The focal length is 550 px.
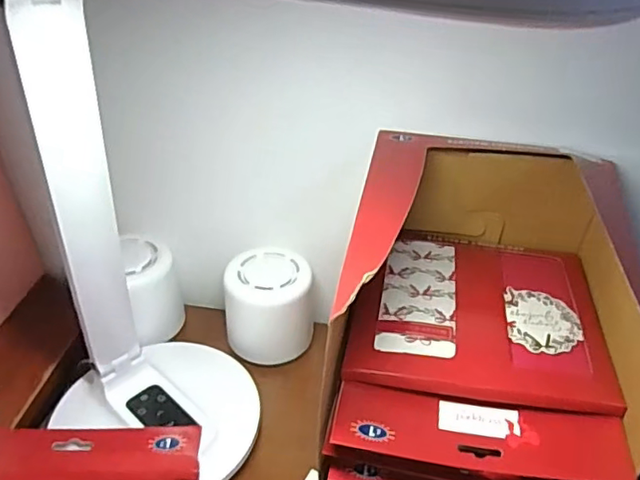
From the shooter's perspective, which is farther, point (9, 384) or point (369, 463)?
point (9, 384)

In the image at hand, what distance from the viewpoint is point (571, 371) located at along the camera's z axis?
0.37 meters

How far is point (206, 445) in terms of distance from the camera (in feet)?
1.48

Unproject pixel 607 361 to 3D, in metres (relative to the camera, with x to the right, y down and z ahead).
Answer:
(0.209, 0.089, 0.379)

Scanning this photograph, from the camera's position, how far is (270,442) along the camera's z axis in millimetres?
478

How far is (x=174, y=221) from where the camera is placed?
22.51 inches

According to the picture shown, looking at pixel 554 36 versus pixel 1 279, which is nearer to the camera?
pixel 1 279

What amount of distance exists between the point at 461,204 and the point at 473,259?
5.6 centimetres

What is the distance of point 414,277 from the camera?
45.7 centimetres

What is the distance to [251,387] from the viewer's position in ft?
1.66

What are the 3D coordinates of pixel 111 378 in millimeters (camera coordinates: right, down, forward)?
(-174, 117, 478)

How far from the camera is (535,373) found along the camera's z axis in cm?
37.1

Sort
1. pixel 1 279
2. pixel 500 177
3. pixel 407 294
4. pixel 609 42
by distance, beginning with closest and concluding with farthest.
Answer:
1. pixel 407 294
2. pixel 500 177
3. pixel 1 279
4. pixel 609 42

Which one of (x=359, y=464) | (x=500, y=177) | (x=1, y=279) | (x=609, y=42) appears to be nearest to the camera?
(x=359, y=464)

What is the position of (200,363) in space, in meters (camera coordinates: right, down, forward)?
(-0.108, 0.114, 0.514)

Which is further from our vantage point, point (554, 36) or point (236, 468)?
point (554, 36)

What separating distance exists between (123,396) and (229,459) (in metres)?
0.11

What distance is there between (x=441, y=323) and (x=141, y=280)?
0.28m

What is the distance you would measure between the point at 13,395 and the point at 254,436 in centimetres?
21.5

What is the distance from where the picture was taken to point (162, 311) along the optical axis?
0.55m

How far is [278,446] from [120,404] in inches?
5.37

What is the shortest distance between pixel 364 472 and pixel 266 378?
168mm

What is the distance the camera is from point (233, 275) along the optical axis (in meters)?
0.53
